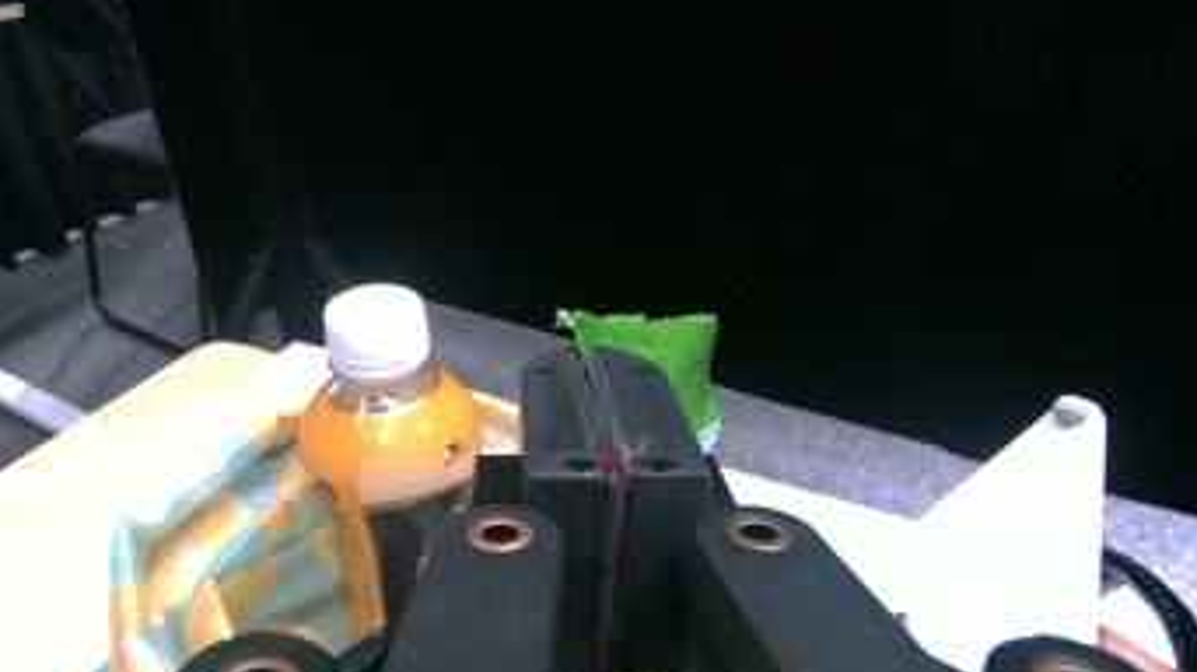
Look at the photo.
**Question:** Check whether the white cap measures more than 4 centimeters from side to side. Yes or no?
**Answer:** No

